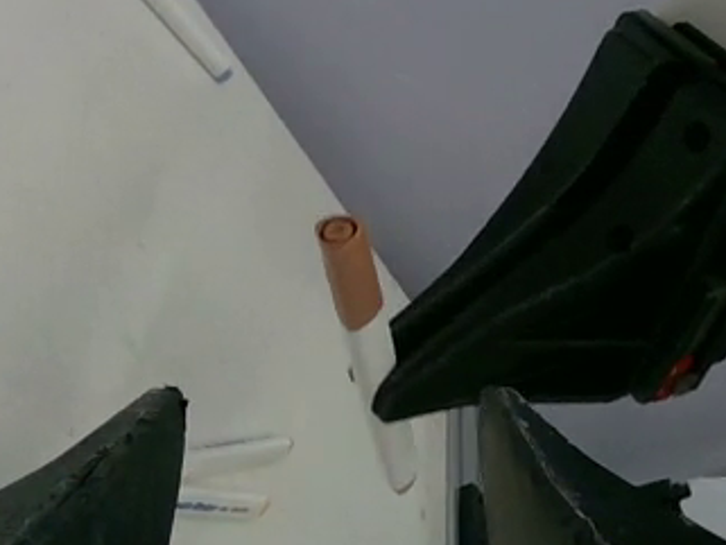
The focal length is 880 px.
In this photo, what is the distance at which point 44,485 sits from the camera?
0.101 metres

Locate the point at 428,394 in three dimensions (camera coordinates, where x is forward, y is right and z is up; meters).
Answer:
(0.242, 0.018, -0.033)

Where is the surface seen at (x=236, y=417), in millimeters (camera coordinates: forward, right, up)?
(438, -62, -71)

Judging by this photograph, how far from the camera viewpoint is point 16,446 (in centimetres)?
31.2

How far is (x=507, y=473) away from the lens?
4.67 inches

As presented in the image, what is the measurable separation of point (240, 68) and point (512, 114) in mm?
213

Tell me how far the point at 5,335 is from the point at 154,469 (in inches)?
9.05

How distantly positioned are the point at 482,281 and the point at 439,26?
45.2cm

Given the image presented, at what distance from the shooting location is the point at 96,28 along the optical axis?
1.567 ft

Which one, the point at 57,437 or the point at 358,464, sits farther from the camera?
the point at 358,464

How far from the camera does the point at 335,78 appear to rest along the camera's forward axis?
0.683m

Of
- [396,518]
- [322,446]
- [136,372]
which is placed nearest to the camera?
[136,372]

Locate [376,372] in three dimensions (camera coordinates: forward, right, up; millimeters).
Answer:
(236, 4, -26)

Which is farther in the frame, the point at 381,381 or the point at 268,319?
the point at 268,319

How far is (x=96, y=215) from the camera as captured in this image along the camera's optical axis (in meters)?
0.408

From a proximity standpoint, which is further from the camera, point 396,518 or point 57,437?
point 396,518

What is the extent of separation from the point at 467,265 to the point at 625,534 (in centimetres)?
16.2

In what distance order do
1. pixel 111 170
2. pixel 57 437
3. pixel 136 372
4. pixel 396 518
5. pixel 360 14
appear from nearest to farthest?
pixel 57 437 → pixel 136 372 → pixel 111 170 → pixel 396 518 → pixel 360 14

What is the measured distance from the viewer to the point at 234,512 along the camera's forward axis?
0.401 m

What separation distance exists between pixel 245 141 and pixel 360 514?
0.818 ft

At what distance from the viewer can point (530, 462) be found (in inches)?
4.20

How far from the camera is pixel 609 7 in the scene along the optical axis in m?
0.636

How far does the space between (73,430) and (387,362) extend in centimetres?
16.0
